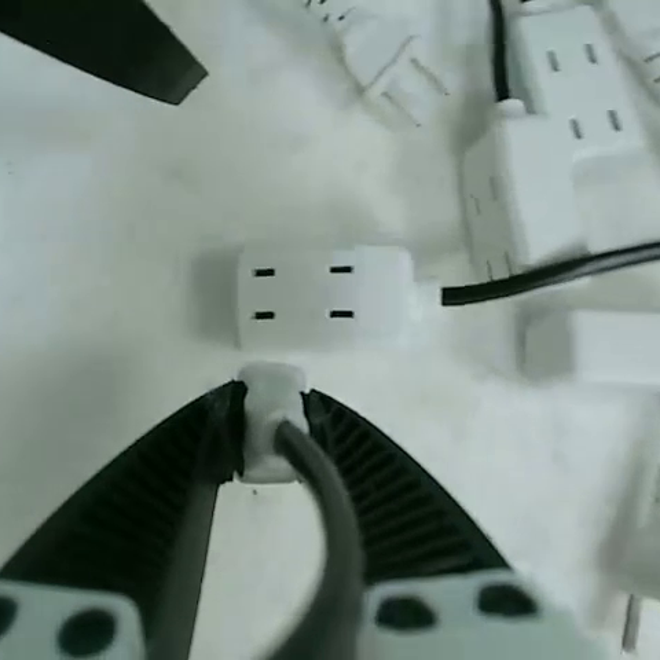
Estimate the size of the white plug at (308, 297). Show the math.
Physical span ≈ 5.0 cm
Endpoints: (238, 299), (414, 296)
Apparent span = √((414 − 238)² + (299 − 296)²) = 176 px
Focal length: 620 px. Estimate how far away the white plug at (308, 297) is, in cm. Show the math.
Depth = focal length × physical span ÷ apparent span = 620 × 5.0 ÷ 176 = 17.6 cm
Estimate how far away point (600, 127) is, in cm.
19.3
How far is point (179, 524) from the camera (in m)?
0.096
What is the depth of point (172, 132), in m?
0.212
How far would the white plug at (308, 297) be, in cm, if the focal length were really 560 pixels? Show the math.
Depth = focal length × physical span ÷ apparent span = 560 × 5.0 ÷ 176 = 15.9 cm
